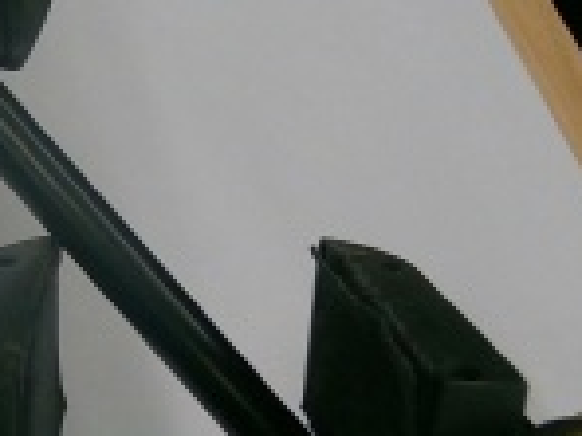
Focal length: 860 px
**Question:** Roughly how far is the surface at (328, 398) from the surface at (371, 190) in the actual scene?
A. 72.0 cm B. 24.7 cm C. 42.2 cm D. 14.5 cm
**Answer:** B

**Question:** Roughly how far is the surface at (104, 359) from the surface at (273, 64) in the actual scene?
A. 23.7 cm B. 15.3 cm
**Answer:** B

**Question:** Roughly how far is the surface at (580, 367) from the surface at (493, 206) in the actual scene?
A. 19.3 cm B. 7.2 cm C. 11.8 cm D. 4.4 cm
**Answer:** B

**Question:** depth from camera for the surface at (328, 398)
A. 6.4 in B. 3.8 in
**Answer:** B

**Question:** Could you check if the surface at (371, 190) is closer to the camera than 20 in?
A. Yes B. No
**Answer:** A

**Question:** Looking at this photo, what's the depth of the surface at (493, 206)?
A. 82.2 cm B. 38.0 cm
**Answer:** B

